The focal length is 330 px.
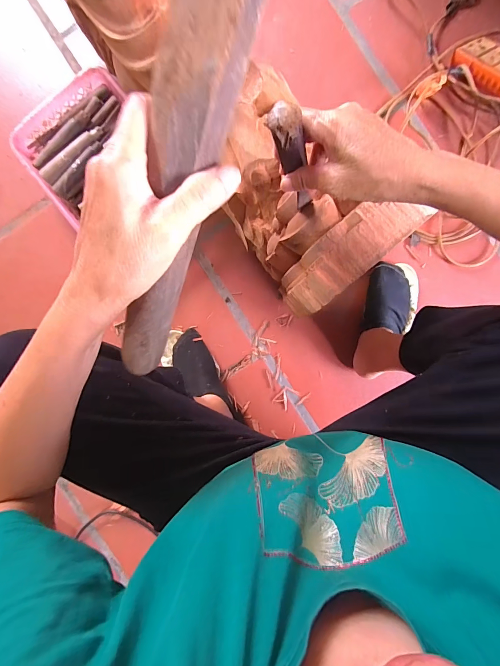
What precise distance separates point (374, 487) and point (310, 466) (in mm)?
67

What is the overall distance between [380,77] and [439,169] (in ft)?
1.893

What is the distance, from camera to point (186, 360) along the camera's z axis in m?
0.645

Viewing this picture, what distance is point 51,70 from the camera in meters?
0.692

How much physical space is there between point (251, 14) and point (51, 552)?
1.154 feet

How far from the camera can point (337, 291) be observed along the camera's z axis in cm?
39.0

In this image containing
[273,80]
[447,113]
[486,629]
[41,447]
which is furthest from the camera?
[447,113]

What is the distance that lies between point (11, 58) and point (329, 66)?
670 mm

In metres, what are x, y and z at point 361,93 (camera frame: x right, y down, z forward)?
(0.226, -0.488, 0.664)

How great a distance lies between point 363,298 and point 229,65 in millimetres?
544

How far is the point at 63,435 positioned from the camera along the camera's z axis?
0.277 m

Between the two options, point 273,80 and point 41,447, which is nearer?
point 41,447

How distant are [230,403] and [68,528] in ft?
1.443

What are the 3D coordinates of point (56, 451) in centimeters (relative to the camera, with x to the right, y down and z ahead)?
(-16.2, 10.0, 27.5)

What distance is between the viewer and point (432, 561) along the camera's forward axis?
0.200 m

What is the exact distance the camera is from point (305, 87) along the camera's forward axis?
0.675m

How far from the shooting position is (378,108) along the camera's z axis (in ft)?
2.171

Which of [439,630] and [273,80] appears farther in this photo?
[273,80]

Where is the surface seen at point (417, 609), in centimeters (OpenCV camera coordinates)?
(9.8, 16.2, 19.1)

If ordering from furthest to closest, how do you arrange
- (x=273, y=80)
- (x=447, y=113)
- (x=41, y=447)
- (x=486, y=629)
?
(x=447, y=113) → (x=273, y=80) → (x=41, y=447) → (x=486, y=629)

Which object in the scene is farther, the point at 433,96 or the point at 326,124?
the point at 433,96

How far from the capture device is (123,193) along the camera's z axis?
185mm

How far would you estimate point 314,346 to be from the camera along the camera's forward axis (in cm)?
67.9
